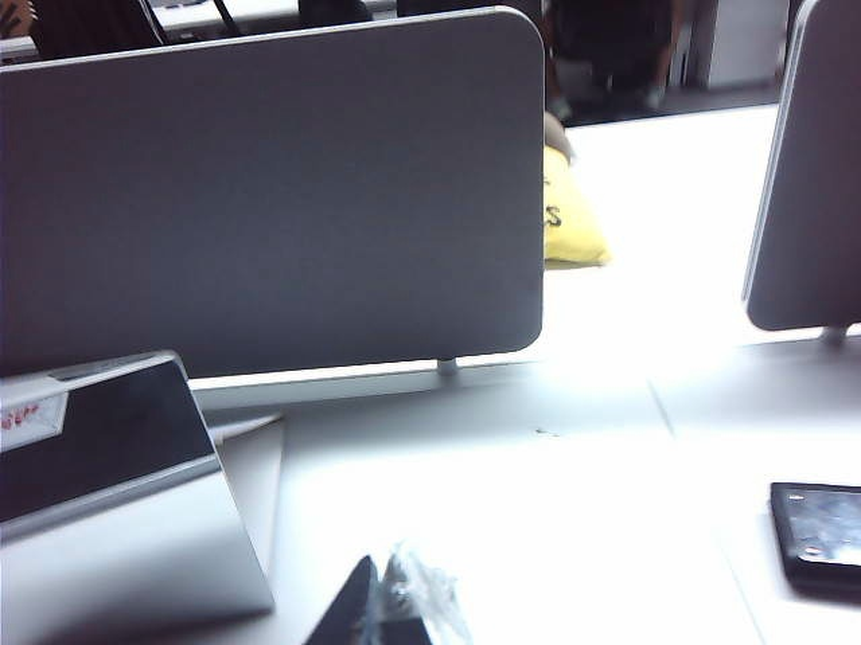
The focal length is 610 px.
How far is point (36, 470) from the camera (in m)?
0.340
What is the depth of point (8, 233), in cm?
55.4
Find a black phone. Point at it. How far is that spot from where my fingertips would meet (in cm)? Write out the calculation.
Where the fingertips would meet: pixel (381, 558), depth ≈ 9.6 cm
Black phone: pixel (819, 534), depth ≈ 43.3 cm
Ahead = object depth − fingertip depth = 43.3 − 9.6 = 33.7 cm
Right of the fingertips ≈ 27.8 cm
Down from the fingertips ≈ 11.4 cm
Straight-line distance = √(ahead² + right² + down²) = √(33.7² + 27.8² + 11.4²) = 45.1 cm
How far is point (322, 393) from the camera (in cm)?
65.0
